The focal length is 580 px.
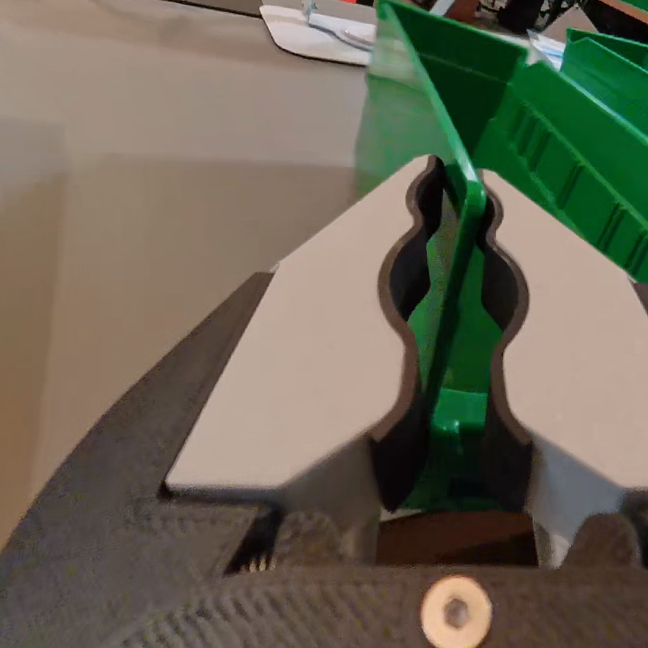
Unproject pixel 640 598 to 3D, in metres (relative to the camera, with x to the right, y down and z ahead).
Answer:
(0.028, 0.024, 0.051)

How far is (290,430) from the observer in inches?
3.01

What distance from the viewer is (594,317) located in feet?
0.265

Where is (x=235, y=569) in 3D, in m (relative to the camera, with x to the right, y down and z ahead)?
(-0.007, 0.023, 0.066)

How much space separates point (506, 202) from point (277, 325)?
0.052m

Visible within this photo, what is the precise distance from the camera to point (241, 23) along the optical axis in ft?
1.931

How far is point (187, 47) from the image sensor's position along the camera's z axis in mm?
506

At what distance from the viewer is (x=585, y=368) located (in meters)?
0.075

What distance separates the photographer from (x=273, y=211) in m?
0.329

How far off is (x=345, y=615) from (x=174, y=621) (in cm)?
1.5

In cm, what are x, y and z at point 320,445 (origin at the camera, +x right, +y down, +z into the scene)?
(0.1, 1.4, 7.4)

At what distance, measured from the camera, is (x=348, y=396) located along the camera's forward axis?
7.9 cm

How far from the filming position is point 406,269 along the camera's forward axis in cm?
10.0

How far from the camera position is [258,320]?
9.2cm
